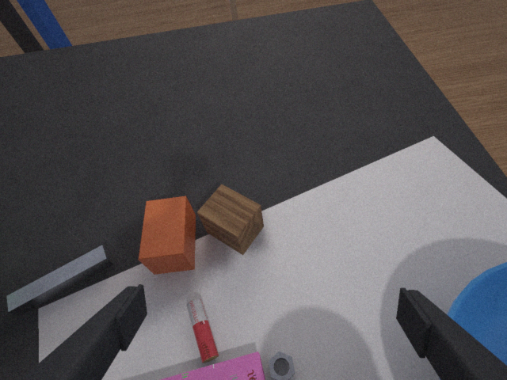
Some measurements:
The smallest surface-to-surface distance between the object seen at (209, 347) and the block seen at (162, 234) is 0.032 m.
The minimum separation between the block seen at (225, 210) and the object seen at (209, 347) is 0.057 m.
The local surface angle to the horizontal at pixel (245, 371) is 0°.
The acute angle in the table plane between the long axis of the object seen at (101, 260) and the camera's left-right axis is 31°.
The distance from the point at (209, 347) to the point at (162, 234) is 0.106 m.
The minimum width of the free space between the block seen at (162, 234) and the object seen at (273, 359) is 0.108 m.
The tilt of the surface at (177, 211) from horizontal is 0°.
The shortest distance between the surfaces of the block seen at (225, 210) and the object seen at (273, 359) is 0.093 m.
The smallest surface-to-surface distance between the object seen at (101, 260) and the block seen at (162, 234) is 0.045 m.
